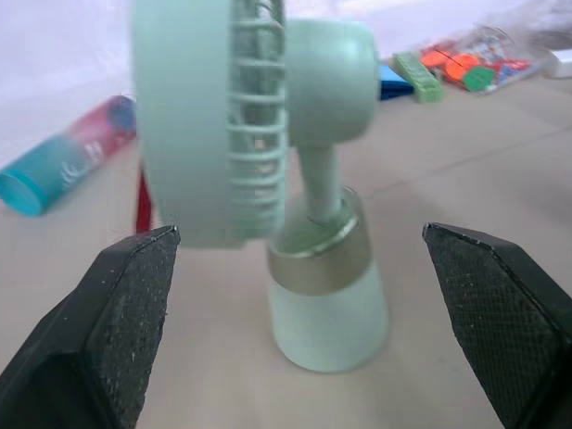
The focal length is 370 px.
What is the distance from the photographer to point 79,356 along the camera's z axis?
0.177 feet

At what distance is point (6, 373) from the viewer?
2.09 inches

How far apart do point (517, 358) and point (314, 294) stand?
0.14 m

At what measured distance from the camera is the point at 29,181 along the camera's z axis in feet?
1.32

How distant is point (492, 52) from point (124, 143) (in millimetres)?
574

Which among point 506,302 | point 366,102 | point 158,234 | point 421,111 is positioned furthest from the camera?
point 421,111

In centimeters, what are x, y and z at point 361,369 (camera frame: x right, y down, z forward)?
(4.6, 9.4, 22.2)

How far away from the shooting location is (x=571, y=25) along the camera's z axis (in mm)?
528

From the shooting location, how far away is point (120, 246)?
0.08m

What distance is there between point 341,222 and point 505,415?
12.1 cm

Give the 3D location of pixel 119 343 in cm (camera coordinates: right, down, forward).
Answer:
(-2.9, 2.3, 6.4)

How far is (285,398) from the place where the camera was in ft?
0.70

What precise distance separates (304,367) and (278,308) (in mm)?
43

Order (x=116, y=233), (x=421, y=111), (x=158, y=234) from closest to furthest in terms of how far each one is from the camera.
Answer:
(x=158, y=234), (x=116, y=233), (x=421, y=111)

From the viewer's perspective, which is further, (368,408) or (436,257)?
(368,408)

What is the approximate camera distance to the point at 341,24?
0.13 metres

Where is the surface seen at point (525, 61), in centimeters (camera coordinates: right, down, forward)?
(35.0, -22.4, 52.6)

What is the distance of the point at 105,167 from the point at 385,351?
44.5cm

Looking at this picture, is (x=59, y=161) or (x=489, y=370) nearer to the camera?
(x=489, y=370)

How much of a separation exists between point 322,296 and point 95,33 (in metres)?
0.64

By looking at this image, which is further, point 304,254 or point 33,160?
point 33,160

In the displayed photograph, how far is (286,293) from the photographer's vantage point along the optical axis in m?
0.21

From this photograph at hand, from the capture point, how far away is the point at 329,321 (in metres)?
0.21
